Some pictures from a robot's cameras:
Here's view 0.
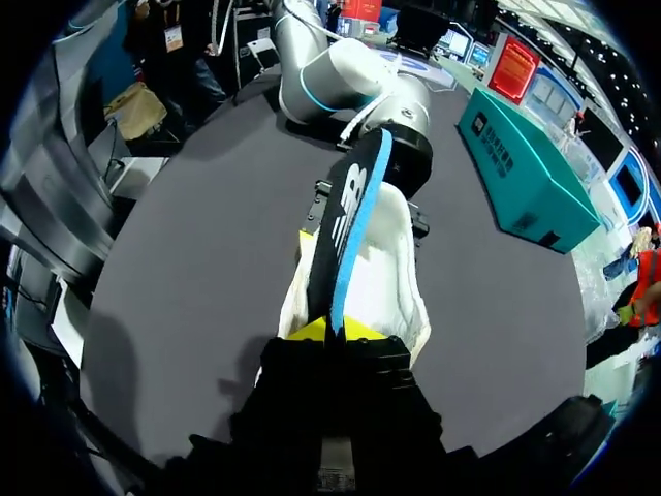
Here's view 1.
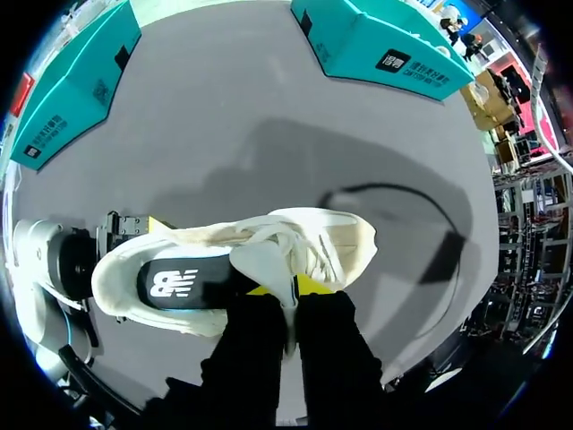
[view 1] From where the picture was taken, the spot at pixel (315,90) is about 0.26 m away.
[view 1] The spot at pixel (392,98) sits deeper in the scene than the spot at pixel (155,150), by 0.08 m.
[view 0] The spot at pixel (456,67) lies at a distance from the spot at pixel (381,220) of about 6.71 m.
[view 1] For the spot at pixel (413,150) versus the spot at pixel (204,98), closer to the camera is the spot at pixel (204,98).
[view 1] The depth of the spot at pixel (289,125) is 0.24 m.
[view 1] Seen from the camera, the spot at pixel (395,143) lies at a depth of 0.27 m.
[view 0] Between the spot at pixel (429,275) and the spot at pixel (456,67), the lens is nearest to the spot at pixel (429,275).
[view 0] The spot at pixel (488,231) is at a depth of 0.30 m.
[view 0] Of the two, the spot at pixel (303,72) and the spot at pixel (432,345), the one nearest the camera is the spot at pixel (432,345).
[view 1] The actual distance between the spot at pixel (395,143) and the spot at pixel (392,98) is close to 0.11 m.
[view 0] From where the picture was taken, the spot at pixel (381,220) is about 0.17 m away.
